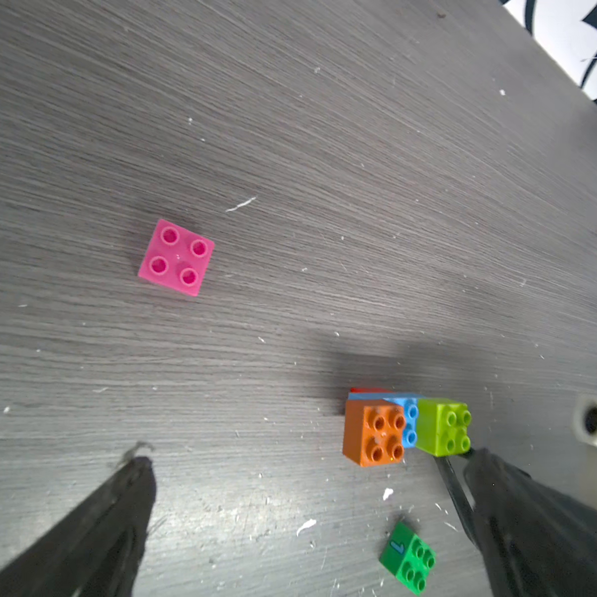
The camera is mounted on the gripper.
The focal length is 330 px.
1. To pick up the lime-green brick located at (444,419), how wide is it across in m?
0.038
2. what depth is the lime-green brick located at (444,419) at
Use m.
0.232
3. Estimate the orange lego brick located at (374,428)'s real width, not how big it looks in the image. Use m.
0.035
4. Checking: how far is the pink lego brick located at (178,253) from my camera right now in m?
0.185
